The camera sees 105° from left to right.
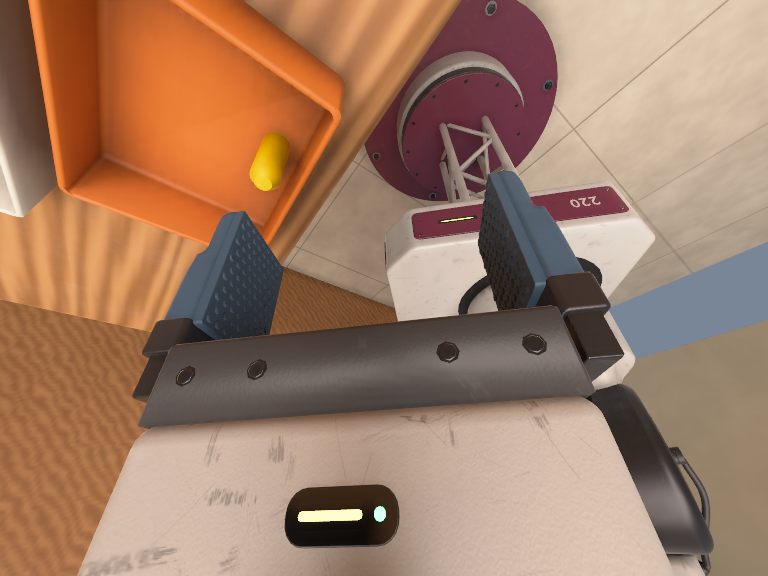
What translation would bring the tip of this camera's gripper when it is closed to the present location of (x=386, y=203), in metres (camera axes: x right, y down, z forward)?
(0.016, -0.306, 1.029)

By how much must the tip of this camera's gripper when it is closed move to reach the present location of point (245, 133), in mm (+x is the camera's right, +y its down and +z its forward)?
(-86, -76, 66)

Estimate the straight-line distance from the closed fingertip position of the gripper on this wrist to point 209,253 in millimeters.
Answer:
62

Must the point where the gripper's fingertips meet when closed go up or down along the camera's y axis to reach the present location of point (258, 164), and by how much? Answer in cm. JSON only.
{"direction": "up", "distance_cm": 4.6}

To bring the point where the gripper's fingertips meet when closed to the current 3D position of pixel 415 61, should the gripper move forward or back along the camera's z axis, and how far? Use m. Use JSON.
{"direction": "forward", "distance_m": 0.048}

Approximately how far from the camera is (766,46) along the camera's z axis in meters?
0.788

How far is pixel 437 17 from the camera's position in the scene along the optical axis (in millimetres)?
158

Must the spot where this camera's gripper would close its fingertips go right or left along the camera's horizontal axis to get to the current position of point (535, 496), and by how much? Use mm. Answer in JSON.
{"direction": "right", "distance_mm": 30}

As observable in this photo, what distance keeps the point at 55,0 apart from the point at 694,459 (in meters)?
3.350

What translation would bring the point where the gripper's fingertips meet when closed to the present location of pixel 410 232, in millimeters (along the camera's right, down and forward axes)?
(41, -48, 263)

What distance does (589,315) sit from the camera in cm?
7.1

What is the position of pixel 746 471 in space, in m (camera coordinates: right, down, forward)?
(2.345, 1.187, 1.907)

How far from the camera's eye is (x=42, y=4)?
0.377 feet

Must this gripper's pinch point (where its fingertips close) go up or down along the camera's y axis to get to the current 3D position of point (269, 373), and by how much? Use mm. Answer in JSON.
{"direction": "down", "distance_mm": 45}

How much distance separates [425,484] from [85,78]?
243 mm

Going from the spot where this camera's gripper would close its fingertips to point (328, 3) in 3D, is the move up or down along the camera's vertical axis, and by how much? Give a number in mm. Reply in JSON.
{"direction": "up", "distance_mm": 118}

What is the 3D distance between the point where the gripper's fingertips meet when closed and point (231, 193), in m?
0.160

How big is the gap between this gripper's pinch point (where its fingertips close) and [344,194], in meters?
1.053

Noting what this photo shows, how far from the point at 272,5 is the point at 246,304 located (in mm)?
153

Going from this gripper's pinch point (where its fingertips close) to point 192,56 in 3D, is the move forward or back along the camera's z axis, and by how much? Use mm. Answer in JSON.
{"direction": "forward", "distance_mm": 32}
